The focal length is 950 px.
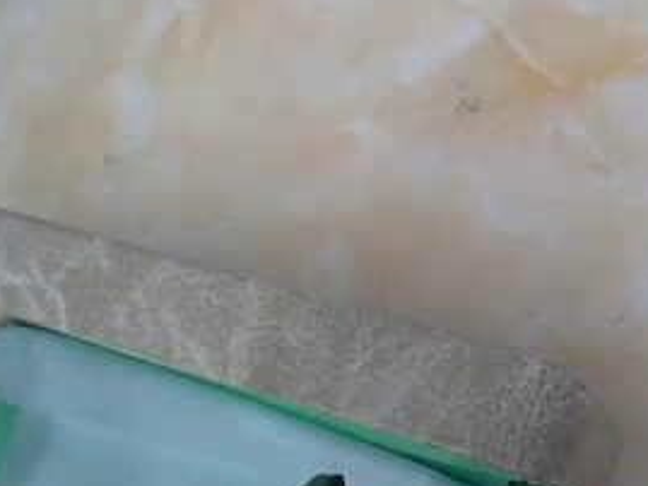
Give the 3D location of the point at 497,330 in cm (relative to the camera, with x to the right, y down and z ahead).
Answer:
(4.0, 2.0, 21.3)

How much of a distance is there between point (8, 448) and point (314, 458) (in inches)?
3.70

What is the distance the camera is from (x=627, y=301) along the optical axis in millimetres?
203

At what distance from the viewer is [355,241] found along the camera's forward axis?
23.5 cm

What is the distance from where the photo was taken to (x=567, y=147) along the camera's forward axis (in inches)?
8.73

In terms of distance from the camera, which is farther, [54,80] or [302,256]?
[54,80]

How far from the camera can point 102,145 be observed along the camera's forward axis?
0.275 m

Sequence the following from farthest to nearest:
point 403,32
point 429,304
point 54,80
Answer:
point 54,80 → point 403,32 → point 429,304

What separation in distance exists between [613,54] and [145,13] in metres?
0.134

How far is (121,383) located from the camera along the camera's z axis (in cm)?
21.9

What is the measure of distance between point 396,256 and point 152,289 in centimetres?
9.1

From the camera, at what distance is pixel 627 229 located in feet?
0.686

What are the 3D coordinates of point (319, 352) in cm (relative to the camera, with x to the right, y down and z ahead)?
(-0.1, 1.6, 13.4)

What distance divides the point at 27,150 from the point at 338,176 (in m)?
0.096

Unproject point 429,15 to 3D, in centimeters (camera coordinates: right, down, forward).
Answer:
(2.8, -5.7, 24.9)

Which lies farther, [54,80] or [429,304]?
[54,80]

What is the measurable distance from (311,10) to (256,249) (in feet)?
0.221

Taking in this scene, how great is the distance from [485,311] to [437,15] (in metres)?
0.080

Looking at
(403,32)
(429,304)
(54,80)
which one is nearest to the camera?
(429,304)

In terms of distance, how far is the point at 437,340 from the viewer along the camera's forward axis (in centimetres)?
12.8

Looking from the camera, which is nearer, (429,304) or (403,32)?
(429,304)

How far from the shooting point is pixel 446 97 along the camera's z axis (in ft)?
0.783

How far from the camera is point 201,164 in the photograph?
0.853 ft
